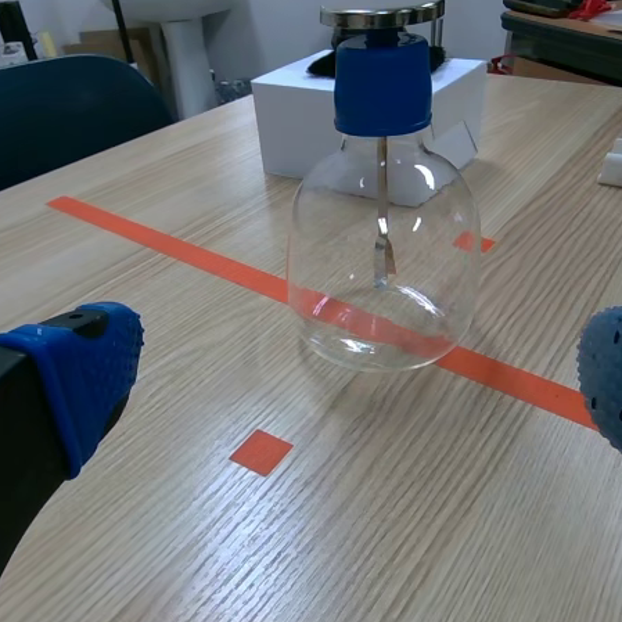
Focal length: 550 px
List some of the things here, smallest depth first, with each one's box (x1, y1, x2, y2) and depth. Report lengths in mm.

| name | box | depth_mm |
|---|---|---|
| clear glass bottle | [287, 129, 481, 370] | 220 |
| orange tape square | [230, 429, 292, 477] | 236 |
| orange tape strip | [48, 197, 596, 428] | 254 |
| white box | [252, 51, 486, 179] | 424 |
| black brush | [308, 46, 447, 79] | 424 |
| cardboard box | [513, 55, 607, 86] | 952 |
| cardboard box | [64, 28, 161, 86] | 2262 |

